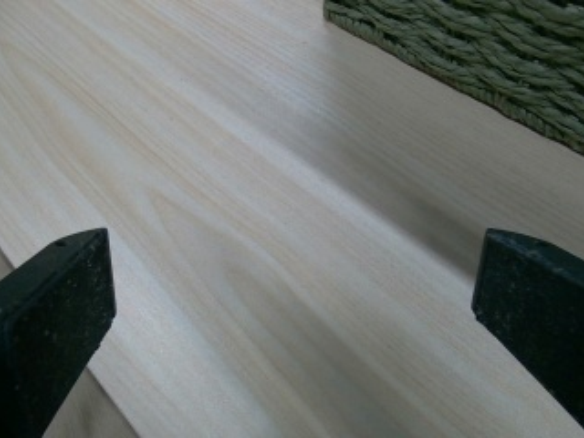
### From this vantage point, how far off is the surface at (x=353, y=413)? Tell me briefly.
Looks like 5.3 in.

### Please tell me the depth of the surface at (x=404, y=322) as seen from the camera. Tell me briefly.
5.6 in, roughly.

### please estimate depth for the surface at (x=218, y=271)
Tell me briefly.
Approximately 5.7 in.

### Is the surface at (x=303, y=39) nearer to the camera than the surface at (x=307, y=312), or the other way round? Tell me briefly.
The surface at (x=307, y=312), it seems.

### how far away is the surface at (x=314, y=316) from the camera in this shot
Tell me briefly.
It's roughly 5.6 in from the lens.

